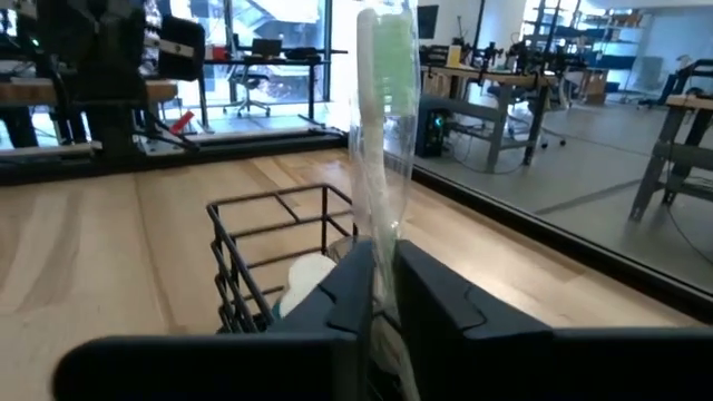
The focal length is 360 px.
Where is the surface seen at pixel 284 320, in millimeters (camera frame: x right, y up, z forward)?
(-12, -22, 63)

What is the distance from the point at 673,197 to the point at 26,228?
3.597m

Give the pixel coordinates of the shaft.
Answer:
(386,241)

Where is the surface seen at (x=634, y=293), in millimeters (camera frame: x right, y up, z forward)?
(250, -86, 320)

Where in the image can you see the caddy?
(279, 223)

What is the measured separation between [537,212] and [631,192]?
1.112 m

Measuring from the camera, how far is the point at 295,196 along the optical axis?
46.3 centimetres

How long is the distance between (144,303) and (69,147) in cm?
38.4

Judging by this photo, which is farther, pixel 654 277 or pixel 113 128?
pixel 113 128

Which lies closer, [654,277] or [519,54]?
[654,277]

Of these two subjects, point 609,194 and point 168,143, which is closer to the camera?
point 168,143

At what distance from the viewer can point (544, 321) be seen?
0.964 ft

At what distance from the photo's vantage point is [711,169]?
7.295 ft

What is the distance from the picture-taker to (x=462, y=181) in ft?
9.399

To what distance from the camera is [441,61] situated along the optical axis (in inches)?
141.43

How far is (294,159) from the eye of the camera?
590 mm

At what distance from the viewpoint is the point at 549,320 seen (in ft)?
0.965

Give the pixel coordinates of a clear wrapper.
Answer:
(383, 90)

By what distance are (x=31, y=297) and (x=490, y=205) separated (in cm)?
44.0

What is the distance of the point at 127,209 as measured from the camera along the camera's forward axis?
0.397 metres
